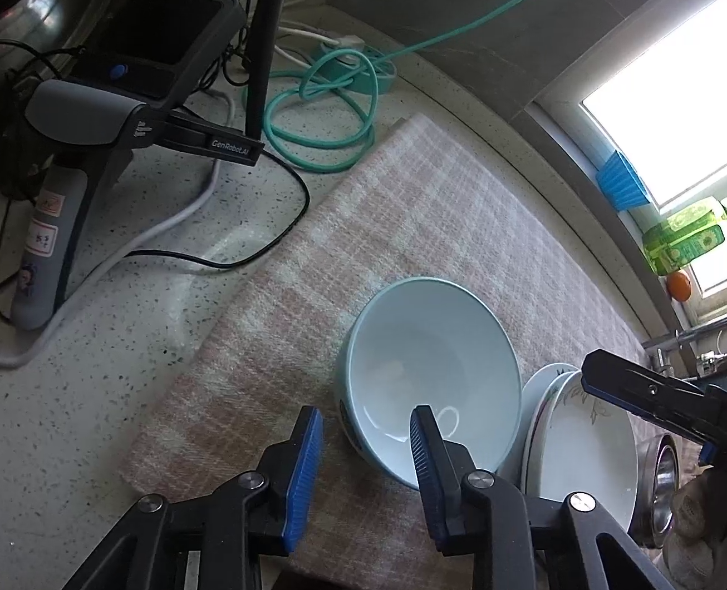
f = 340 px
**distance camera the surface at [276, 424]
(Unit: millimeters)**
about 171mm

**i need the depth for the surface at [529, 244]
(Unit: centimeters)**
about 35.2cm

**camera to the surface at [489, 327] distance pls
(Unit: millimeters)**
about 189mm

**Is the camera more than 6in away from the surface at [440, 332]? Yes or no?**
yes

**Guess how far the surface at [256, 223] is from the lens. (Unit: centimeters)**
about 24.6cm

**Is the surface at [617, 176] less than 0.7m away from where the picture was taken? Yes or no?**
yes

